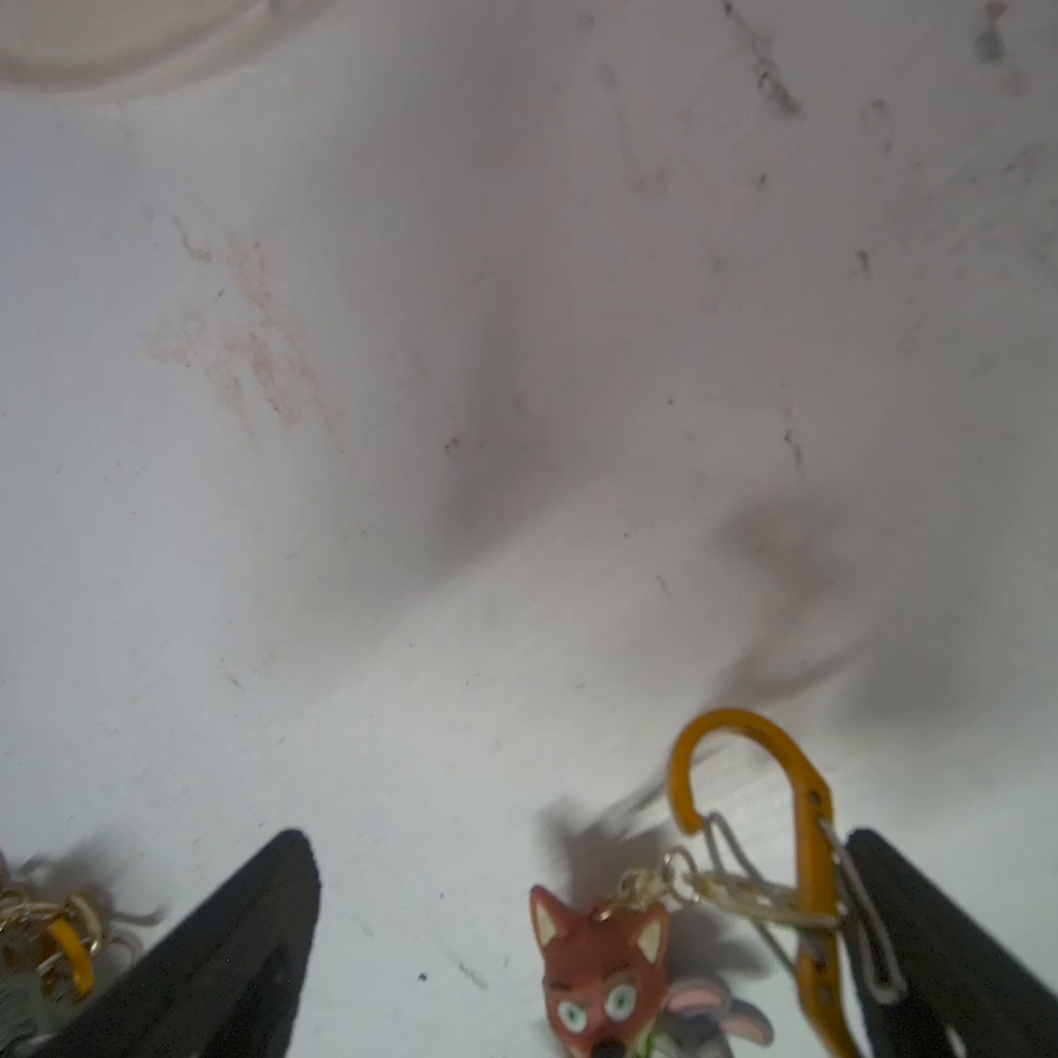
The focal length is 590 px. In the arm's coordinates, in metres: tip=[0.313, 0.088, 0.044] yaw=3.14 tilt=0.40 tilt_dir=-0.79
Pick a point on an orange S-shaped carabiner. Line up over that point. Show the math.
Orange S-shaped carabiner: pixel (815, 872)
Going straight down, the gripper lands at: (621, 752)
Offset right in the image: about 0.038 m
Offset up in the image: about -0.010 m
Image right, in the arm's axes = (cos(yaw), sin(yaw)) = (cos(3.14), sin(3.14)) = (-1.000, 0.002)
Image up, in the arm's axes = (-sin(yaw), cos(yaw)) = (-0.002, -1.000)
Move = offset right * image right + offset up * image up = 0.038 * (-1.000, 0.002) + (-0.010) * (-0.002, -1.000) = (-0.038, 0.010) m
New position = tip + move = (0.313, 0.088) + (-0.038, 0.010) = (0.275, 0.098) m
Distance to move = sqrt((-0.038)^2 + 0.010^2) = 0.039 m
Lined up already (within 0.02 m)? 0.039 >= 0.02, so no
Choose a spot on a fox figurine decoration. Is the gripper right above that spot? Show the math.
Fox figurine decoration: pixel (604, 949)
Going straight down, the gripper lands at: (621, 752)
Offset right in the image: about 0.001 m
Offset up in the image: about -0.029 m
Image right, in the arm's axes = (cos(yaw), sin(yaw)) = (cos(3.14), sin(3.14)) = (-1.000, 0.002)
Image up, in the arm's axes = (-sin(yaw), cos(yaw)) = (-0.002, -1.000)
Move = offset right * image right + offset up * image up = 0.001 * (-1.000, 0.002) + (-0.029) * (-0.002, -1.000) = (-0.001, 0.029) m
New position = tip + move = (0.313, 0.088) + (-0.001, 0.029) = (0.312, 0.117) m
Distance to move = sqrt((-0.001)^2 + 0.029^2) = 0.029 m
Lined up (within 0.02 m)? 0.029 >= 0.02, so no
